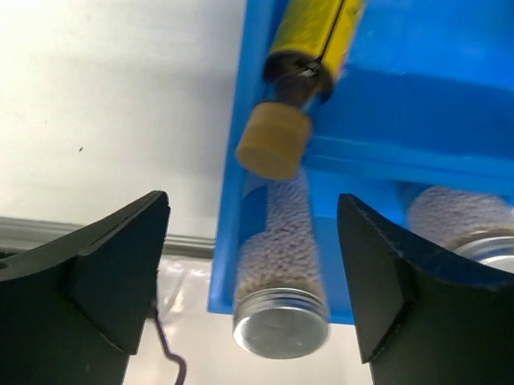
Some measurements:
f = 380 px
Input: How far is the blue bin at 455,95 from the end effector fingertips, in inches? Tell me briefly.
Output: From the end effector fingertips to the blue bin at 455,95 it is 7.8 in.
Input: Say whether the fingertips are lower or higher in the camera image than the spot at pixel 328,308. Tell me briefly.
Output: The fingertips are higher in the camera image.
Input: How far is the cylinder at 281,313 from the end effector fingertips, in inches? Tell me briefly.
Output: From the end effector fingertips to the cylinder at 281,313 it is 3.7 in.
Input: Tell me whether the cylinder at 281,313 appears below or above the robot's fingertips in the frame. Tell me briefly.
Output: In the frame, the cylinder at 281,313 is below the robot's fingertips.
